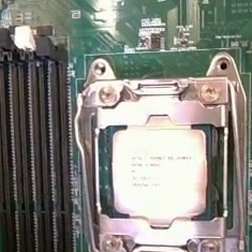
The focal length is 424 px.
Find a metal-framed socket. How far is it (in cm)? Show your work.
Position in the image: (162, 166)
Edge pixels: (82, 168), (247, 168)
Size in pixels = 247 - 82 = 165 px
True size ≈ 7.8 cm
Distance from the camera = focal length · true size / size in pixels = 424 · 7.8 / 165 = 20.0 cm
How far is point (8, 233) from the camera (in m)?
0.215
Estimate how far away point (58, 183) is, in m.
0.204
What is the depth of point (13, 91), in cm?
20.2
